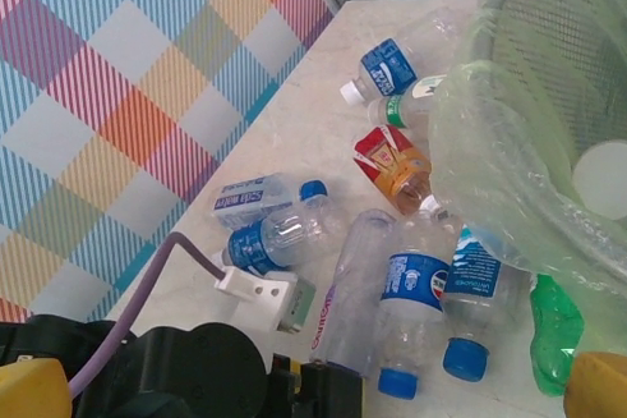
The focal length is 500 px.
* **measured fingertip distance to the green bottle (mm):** 305
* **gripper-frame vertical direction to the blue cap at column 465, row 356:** down
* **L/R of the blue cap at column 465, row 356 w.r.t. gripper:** right
